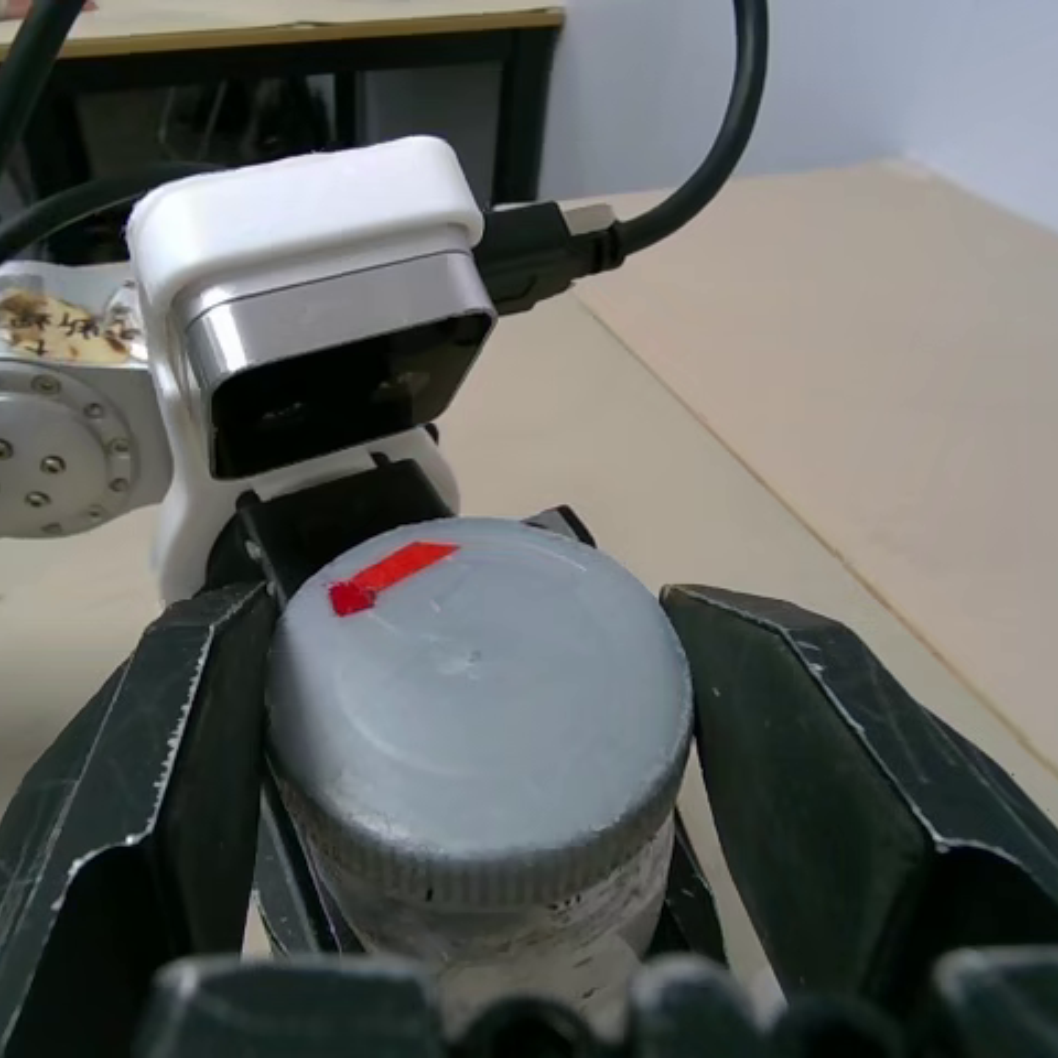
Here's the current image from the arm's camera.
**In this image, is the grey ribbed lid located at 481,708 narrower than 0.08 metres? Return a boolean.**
True

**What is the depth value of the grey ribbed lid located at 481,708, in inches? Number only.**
3.4

